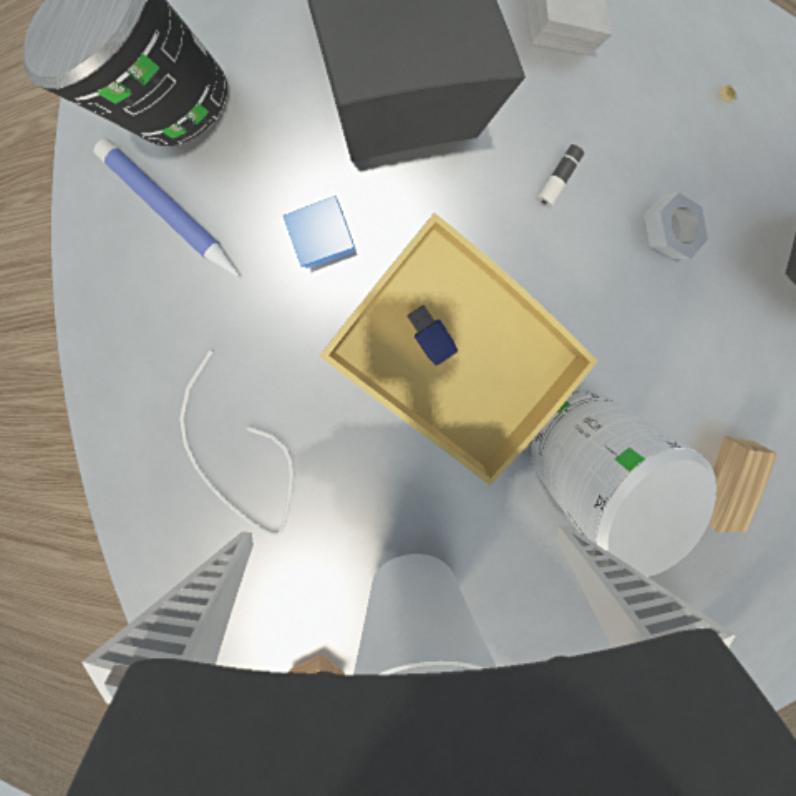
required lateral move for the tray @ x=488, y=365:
Right
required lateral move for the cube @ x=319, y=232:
Left
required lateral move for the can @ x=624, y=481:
Right
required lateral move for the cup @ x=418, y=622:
Right
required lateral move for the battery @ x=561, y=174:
Right
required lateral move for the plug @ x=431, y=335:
Right
